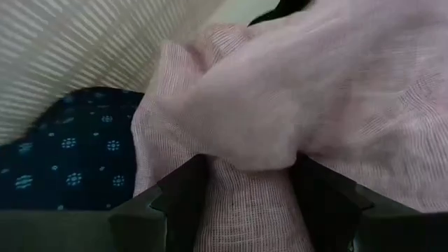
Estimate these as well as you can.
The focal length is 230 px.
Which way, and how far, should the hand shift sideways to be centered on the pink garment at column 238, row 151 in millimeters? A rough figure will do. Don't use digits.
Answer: six millimetres left
